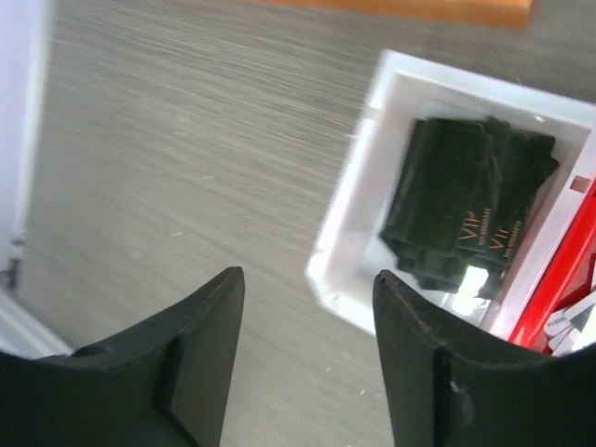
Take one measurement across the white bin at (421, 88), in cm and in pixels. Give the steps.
Physical span ≈ 11.8 cm
Opposite edges: (344, 168), (558, 244)
Span in pixels = sqrt((558 - 344)^2 + (244 - 168)^2) = 227 px
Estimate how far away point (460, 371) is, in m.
0.063
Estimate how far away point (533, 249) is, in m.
0.200
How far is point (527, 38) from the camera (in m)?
0.256
